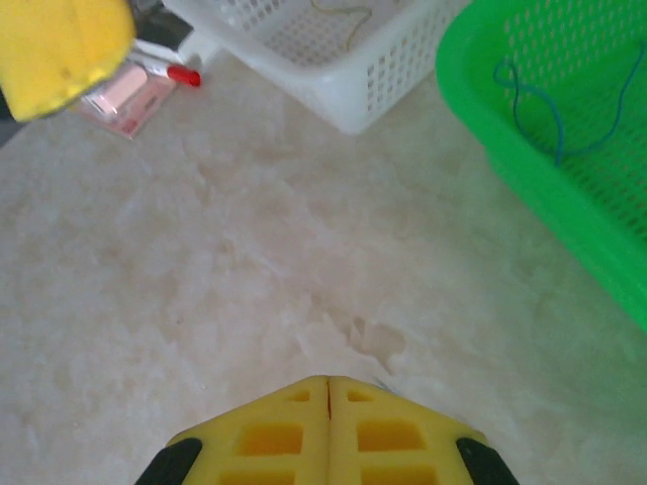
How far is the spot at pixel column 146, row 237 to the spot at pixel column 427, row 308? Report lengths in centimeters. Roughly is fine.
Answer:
25 cm
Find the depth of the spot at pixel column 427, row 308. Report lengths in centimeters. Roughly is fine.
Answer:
26 cm
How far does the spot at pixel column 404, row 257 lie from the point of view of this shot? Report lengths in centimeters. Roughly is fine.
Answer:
28 cm
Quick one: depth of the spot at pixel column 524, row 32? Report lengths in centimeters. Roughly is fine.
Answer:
25 cm
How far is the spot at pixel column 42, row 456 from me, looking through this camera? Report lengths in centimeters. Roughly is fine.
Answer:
29 cm
